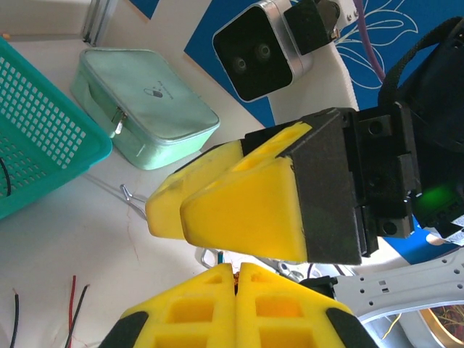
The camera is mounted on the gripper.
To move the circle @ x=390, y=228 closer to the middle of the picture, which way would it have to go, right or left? Left
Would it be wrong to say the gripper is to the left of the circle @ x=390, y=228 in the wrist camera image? No
